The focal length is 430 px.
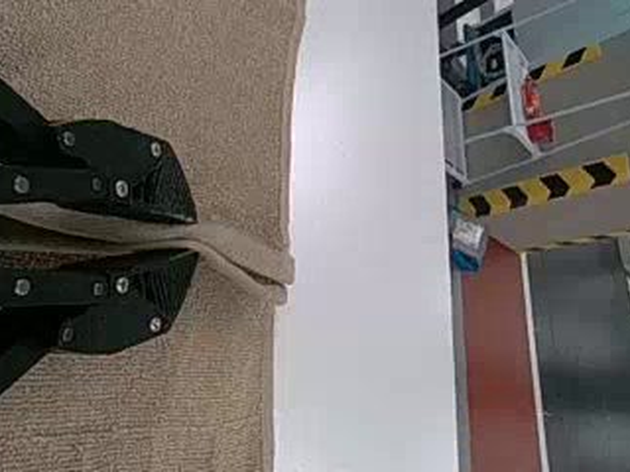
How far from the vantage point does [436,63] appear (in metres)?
0.521

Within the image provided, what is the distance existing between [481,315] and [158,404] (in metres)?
2.301

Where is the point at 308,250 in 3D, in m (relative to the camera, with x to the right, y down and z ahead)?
(-0.004, 0.011, 0.307)

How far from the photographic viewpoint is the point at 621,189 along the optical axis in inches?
73.99

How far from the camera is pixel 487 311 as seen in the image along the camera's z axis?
2326mm

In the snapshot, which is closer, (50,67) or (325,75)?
(50,67)

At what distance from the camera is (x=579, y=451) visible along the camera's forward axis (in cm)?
289.0

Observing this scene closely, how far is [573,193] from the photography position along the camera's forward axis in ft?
6.199

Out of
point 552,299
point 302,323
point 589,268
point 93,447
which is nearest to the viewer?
point 93,447

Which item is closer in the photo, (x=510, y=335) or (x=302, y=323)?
(x=302, y=323)

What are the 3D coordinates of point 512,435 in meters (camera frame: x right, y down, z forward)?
(1.069, 1.080, 2.235)

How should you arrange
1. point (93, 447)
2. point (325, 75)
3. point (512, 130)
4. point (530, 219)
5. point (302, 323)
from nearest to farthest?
1. point (93, 447)
2. point (302, 323)
3. point (325, 75)
4. point (512, 130)
5. point (530, 219)

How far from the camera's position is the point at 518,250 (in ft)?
8.852

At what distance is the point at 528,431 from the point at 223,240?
275.1 centimetres

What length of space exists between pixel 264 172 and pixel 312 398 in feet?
0.497

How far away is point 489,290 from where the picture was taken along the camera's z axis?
239.8 centimetres

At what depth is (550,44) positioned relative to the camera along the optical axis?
82.67 inches

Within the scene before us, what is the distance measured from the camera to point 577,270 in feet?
12.536

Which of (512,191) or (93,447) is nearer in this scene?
(93,447)

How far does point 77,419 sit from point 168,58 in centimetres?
19.5

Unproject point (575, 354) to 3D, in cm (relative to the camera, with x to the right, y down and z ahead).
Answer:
(208.2, 95.2, 327.0)

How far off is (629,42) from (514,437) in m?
2.059

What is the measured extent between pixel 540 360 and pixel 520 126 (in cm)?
173.5
